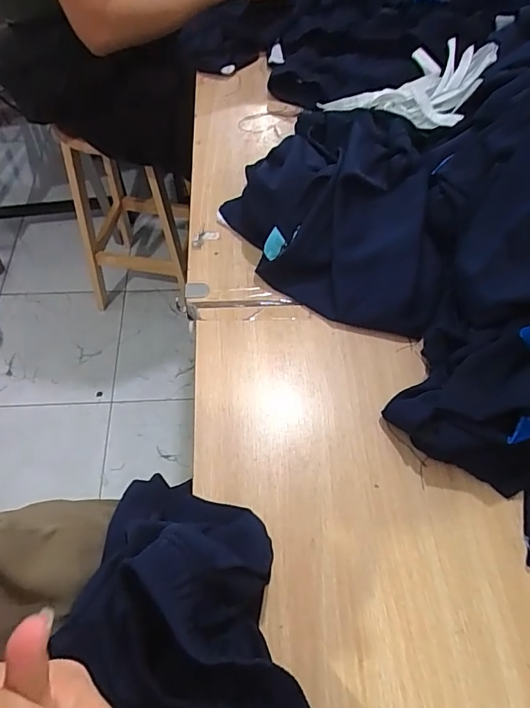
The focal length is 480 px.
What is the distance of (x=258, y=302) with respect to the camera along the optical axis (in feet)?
1.867

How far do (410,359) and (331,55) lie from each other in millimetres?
579

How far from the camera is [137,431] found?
4.483 feet

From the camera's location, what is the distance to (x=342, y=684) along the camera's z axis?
1.220 feet

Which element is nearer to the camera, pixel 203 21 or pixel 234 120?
pixel 234 120

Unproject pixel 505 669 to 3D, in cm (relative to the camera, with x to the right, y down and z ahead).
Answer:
(19.0, 25.0, 38.0)

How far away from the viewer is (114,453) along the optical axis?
4.384ft

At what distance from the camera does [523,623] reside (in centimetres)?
39.8

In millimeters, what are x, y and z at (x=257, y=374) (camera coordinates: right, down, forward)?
(-9, 22, 521)

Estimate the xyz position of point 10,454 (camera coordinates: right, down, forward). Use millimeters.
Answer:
(-758, 300, 1429)

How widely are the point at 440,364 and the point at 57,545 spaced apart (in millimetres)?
406

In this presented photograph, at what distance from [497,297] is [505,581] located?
0.851 ft

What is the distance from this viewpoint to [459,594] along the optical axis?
0.407 m

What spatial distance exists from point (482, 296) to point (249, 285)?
261 mm

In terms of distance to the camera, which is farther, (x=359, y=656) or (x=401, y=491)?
(x=401, y=491)

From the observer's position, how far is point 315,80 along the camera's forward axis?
2.577ft

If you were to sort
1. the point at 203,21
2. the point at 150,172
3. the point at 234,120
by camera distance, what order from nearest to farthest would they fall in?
the point at 234,120, the point at 203,21, the point at 150,172

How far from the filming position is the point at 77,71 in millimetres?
880

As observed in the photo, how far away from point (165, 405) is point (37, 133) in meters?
1.809

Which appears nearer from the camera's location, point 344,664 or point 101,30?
point 344,664

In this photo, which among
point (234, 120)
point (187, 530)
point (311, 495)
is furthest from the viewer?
point (234, 120)

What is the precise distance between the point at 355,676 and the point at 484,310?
1.138ft

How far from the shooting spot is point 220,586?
349 millimetres
